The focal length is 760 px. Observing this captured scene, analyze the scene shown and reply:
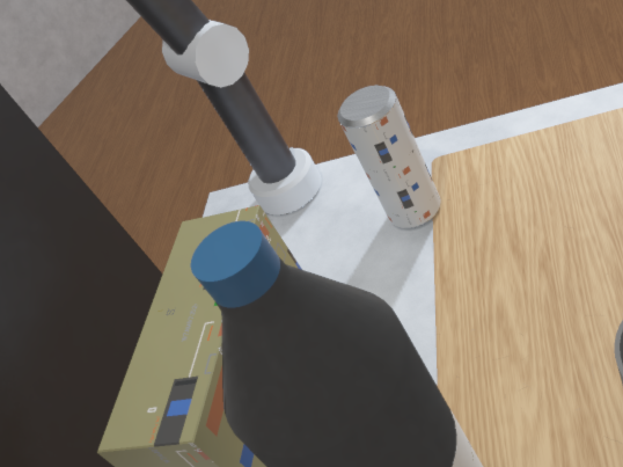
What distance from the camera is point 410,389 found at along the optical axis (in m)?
0.324

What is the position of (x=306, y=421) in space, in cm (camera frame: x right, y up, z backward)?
(-0.2, -7.4, -30.4)

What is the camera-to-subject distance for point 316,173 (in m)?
0.810

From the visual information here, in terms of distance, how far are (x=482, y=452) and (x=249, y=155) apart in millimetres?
384

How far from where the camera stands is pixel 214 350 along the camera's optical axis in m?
0.419

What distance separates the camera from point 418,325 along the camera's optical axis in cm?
63.4

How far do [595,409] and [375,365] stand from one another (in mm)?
275

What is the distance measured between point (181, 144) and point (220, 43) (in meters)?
2.191

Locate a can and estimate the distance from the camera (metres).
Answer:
(389, 155), 0.651 metres

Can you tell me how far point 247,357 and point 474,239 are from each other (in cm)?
40.9

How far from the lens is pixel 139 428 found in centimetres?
40.3

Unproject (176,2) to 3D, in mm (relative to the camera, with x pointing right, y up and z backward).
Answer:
(-115, 196, -659)

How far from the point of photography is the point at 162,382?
0.419 metres

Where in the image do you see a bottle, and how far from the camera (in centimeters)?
[352,418], 30.5 centimeters

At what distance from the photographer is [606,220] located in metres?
0.623

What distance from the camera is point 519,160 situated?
0.715m
